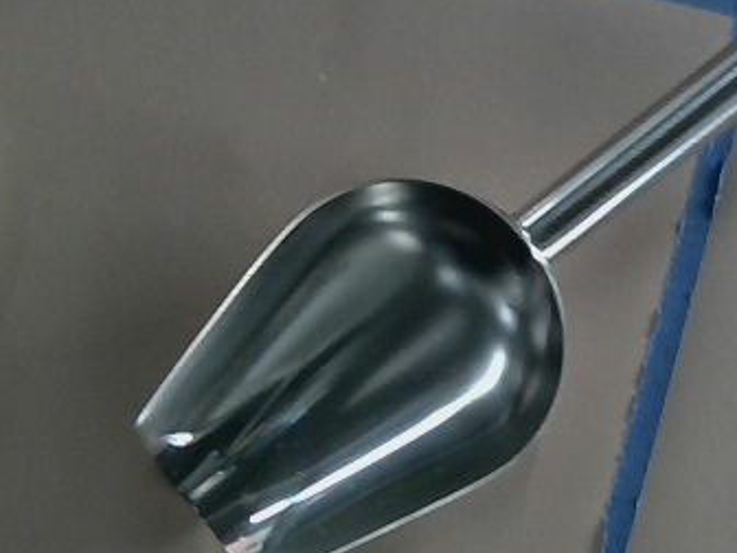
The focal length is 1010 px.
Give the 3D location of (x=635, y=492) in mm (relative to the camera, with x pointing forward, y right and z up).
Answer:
(330, 89, -73)

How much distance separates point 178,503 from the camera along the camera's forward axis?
35.4 centimetres

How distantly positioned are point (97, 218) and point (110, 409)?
65mm

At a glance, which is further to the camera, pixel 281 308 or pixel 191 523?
pixel 191 523

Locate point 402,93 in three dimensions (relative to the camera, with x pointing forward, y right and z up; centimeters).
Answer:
(34.3, 1.2, 6.1)

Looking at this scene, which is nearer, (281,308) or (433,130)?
(281,308)

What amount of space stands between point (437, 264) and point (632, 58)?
0.327 feet

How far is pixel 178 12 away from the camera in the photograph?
0.354 meters

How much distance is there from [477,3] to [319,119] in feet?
0.214

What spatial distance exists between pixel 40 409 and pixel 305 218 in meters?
0.124

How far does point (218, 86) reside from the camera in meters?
0.352

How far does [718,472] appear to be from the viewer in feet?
1.069

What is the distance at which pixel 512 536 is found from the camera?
0.336 metres

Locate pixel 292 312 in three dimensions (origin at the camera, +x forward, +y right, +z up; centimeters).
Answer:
(31.5, -2.3, -1.1)

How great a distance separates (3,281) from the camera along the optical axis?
36.2cm

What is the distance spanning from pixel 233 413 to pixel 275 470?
0.074 ft

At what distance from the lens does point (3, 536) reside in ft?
1.189

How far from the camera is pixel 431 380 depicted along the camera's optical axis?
0.311 meters

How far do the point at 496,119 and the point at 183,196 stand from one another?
10.9 cm

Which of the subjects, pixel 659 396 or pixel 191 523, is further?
pixel 191 523

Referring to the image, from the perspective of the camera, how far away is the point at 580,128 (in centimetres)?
33.3
